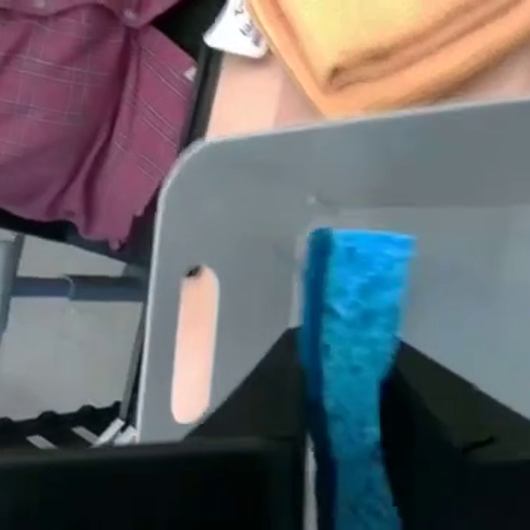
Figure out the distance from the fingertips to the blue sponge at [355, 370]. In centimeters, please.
Looks like 2.7 centimeters.

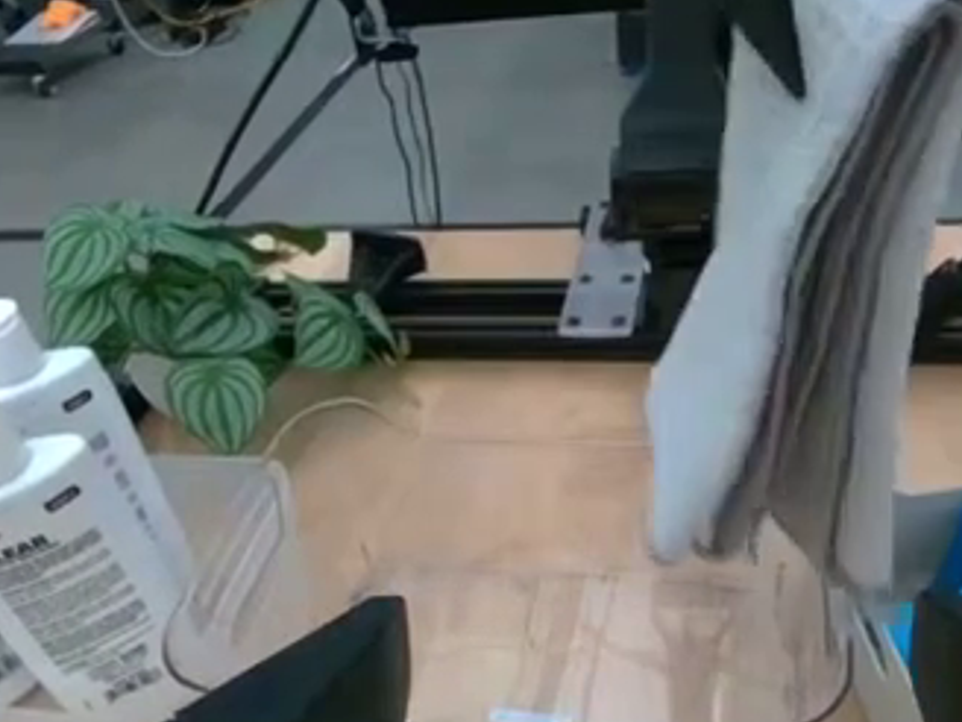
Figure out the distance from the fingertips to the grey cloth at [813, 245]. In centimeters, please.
Looks like 16.1 centimeters.

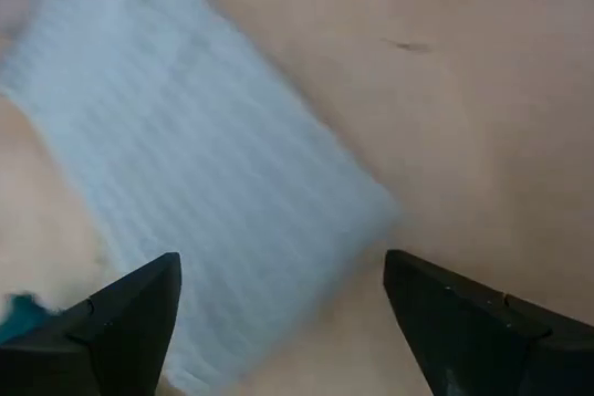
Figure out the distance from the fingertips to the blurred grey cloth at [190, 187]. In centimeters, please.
Looks like 5.2 centimeters.

